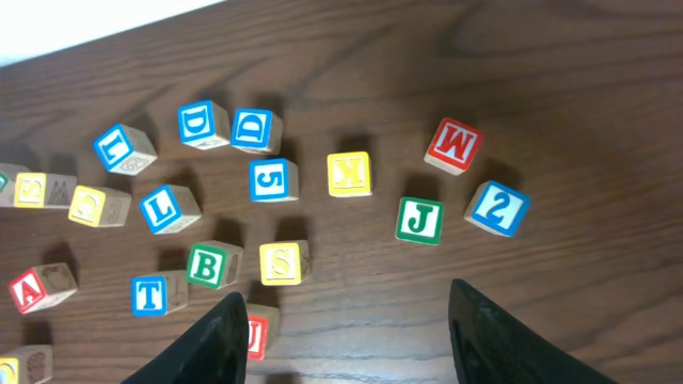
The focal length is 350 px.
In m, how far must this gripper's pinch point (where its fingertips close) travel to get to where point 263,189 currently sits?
0.179

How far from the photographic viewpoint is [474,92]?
27.2 centimetres

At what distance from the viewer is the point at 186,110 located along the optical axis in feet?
0.909

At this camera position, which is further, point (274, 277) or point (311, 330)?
point (311, 330)

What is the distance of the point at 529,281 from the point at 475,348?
0.210 meters

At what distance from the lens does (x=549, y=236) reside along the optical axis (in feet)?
0.835

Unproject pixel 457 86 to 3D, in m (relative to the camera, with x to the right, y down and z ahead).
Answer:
(0.095, -0.082, 0.274)

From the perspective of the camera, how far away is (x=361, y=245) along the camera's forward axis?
27.6 cm

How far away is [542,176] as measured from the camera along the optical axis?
258 millimetres

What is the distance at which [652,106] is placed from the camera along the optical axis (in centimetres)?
25.0

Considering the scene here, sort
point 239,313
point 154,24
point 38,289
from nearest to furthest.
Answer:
1. point 239,313
2. point 38,289
3. point 154,24

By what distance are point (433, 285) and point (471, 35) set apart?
0.200 m

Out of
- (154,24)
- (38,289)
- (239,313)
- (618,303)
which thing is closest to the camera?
(239,313)

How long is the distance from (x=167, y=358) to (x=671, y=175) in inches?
12.88

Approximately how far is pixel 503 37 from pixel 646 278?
0.205 m

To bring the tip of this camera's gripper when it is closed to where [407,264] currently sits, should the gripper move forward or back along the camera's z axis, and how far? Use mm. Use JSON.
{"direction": "forward", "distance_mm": 175}

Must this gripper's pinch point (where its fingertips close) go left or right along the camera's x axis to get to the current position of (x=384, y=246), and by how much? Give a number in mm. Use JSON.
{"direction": "right", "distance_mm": 37}

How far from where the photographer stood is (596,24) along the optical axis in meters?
0.261

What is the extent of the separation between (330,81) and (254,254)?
15.8 cm

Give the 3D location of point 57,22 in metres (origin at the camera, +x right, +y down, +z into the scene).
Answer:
(-0.252, -0.150, 0.308)

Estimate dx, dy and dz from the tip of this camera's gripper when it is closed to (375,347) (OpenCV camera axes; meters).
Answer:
(0.029, 0.087, 0.174)

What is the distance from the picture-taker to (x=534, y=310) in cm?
25.2

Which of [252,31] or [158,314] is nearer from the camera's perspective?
[158,314]

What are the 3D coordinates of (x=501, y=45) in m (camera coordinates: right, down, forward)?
(0.128, -0.114, 0.271)

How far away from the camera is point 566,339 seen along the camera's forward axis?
24.7 centimetres

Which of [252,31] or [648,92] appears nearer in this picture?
[648,92]

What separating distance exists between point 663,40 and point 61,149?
1.692 ft
